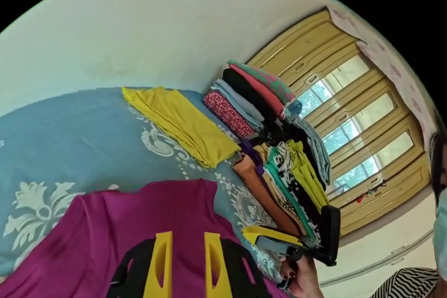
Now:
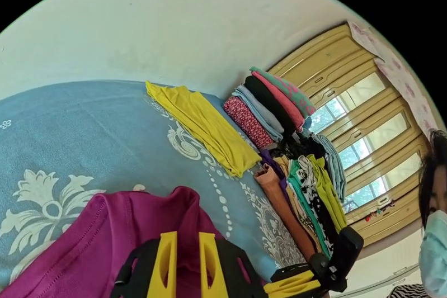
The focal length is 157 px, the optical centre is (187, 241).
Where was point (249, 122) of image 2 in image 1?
[229, 114]
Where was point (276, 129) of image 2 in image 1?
[256, 118]
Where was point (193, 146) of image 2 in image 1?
[167, 144]
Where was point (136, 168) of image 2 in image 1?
[111, 170]
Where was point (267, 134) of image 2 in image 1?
[247, 124]
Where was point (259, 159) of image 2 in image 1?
[239, 149]
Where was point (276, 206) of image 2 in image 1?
[254, 192]
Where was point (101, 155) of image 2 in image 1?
[80, 162]
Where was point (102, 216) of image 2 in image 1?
[81, 213]
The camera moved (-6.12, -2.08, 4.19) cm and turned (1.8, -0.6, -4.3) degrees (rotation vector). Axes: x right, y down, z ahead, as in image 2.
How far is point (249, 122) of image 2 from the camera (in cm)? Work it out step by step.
Match in image 1: (229, 114)
Lens distortion: too large to triangulate
Depth ≈ 84.2 cm
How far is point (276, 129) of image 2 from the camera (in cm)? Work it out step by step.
Match in image 1: (256, 118)
Lens distortion: too large to triangulate
Depth ≈ 82.4 cm
